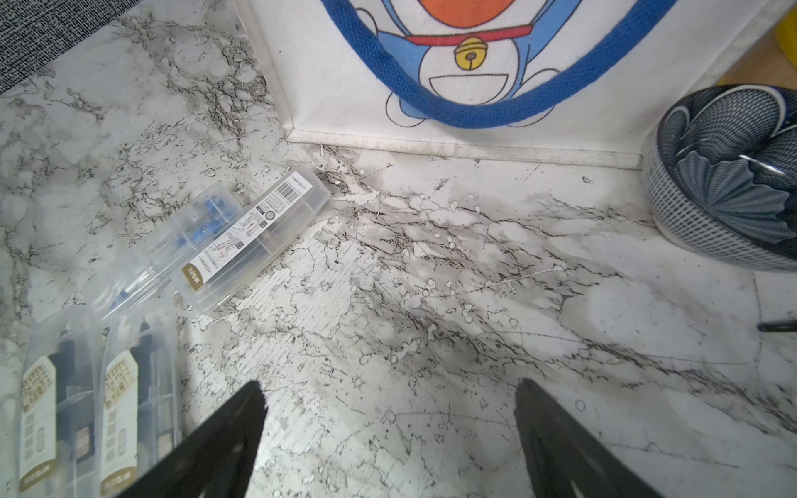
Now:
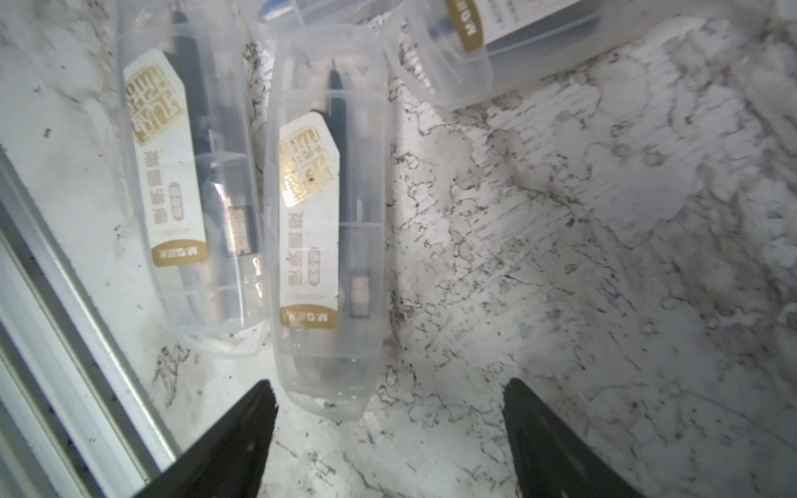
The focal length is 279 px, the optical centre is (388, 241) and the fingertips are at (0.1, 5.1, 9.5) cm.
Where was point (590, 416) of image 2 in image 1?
[344, 468]
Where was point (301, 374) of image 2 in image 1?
out of view
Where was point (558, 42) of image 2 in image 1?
[243, 264]
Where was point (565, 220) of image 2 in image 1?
[290, 340]
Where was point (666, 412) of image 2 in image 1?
[392, 437]
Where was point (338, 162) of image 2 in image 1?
[137, 370]
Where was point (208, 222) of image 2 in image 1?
[61, 444]
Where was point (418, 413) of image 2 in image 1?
out of view
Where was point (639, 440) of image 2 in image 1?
[384, 470]
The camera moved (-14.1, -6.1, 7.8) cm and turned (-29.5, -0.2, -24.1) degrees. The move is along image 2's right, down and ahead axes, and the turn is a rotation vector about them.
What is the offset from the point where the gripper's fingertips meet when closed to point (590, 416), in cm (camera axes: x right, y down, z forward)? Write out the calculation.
Same point in image 1: (344, 468)
Lens distortion: small
Without the rotation = (344, 468) rotated by (29.5, 0.2, 24.1) degrees = (309, 264)
Disparity in x = 309 − 590 = -281 px
Pixels from centre = 309 − 388 = -79 px
Depth = (focal length × move right − pixels from centre × move ahead) ÷ disparity = (279 × (-14.1) − (-79) × 7.8) ÷ (-281) = (-3933.9 − (-616.2)) ÷ (-281) = -3317.7 ÷ (-281) = 11.8 cm
Right of the camera ≈ 8.5 cm
Down from the camera ≈ 6.9 cm
From the fingertips = (right, down, depth) − fingertips = (8.5, 6.9, 11.8) − (0.1, 5.1, 9.5) = (8.4, 1.8, 2.3) cm
Between the fingers? no
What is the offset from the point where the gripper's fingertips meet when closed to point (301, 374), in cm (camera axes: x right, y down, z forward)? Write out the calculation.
Same point in image 1: out of view, so can't triangulate
Estimated depth ≈ 10.6 cm
Right of the camera ≈ -3.3 cm
Down from the camera ≈ 4.7 cm
From the fingertips = (right, down, depth) − fingertips = (-3.3, 4.7, 10.6) − (0.1, 5.1, 9.5) = (-3.4, -0.4, 1.1) cm
Between the fingers? maybe
